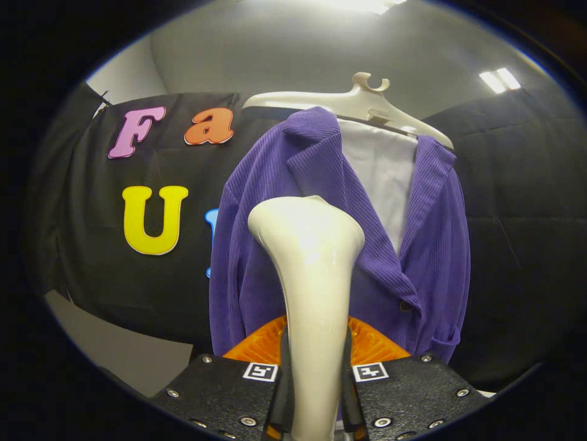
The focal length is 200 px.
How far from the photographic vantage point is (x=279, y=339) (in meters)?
0.10

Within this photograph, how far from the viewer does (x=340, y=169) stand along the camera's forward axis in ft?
0.61

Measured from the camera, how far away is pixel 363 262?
179 mm

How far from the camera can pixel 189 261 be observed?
70.0cm

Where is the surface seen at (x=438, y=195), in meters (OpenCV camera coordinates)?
(0.172, -0.037, 0.193)

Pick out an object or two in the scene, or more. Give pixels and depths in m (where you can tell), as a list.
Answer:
- white shirt (384, 177): 0.225 m
- black booth wall (531, 201)
- garment steamer (310, 294): 0.106 m
- white hanger (359, 104)
- purple corduroy jacket (246, 261): 0.180 m

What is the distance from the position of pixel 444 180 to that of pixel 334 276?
0.683 ft

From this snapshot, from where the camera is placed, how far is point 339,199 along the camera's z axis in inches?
7.04

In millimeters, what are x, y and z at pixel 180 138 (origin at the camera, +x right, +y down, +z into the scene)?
(-520, -426, 731)

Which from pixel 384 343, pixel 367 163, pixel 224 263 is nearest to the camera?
pixel 384 343

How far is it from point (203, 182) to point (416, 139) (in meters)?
0.75

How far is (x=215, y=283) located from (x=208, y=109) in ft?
3.19

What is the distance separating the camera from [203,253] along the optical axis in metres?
0.72

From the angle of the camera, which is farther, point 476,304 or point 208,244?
point 208,244

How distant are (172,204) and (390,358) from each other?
2.776 ft

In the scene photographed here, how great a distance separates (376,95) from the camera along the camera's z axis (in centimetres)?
25.7

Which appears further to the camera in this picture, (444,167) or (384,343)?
(444,167)

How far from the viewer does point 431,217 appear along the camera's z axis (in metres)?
0.20
